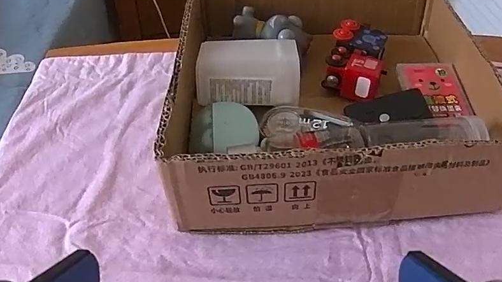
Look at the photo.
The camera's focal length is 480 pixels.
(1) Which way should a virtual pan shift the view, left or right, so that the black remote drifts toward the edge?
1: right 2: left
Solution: 2
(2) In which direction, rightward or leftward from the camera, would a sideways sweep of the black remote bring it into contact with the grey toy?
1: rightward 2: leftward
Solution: 2
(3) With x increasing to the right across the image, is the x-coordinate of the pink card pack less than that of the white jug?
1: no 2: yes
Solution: 1
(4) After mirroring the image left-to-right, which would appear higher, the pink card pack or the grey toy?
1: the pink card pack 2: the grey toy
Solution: 2
